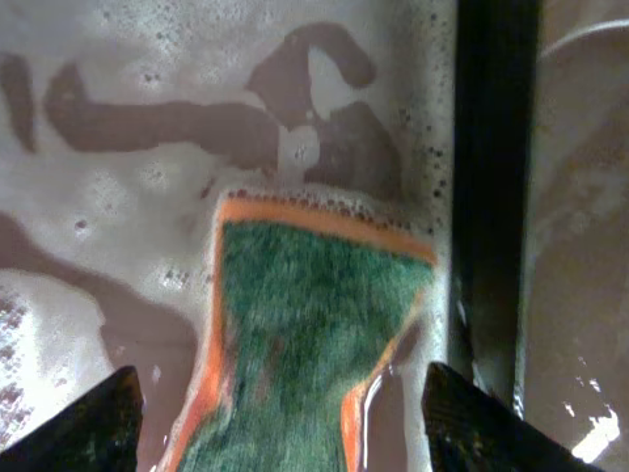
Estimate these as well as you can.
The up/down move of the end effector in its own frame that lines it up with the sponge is 0.017m up.
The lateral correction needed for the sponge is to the right.
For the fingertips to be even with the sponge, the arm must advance 0.020m.
